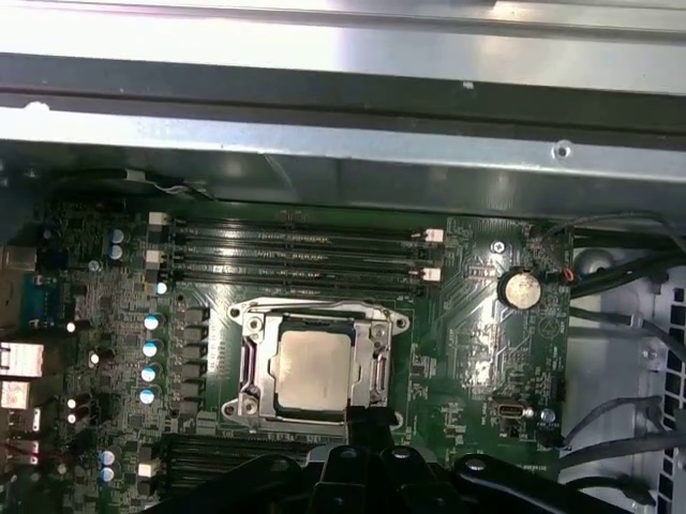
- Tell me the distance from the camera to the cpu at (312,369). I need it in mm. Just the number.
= 237
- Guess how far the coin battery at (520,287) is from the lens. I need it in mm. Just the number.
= 239
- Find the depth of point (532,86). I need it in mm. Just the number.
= 92
